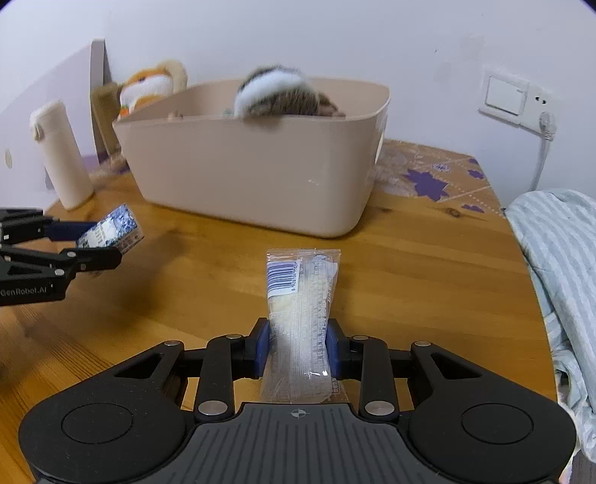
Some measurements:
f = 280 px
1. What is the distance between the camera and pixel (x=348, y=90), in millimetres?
328 mm
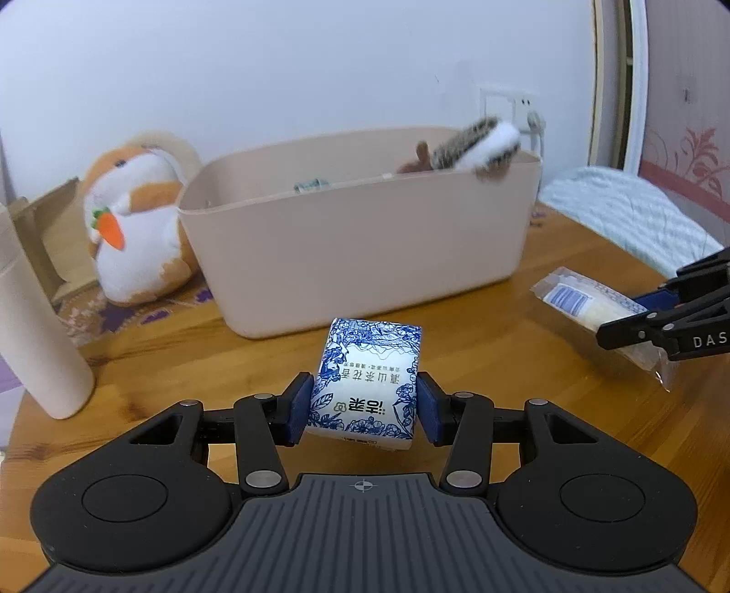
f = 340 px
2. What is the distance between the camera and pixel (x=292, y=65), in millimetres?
385 mm
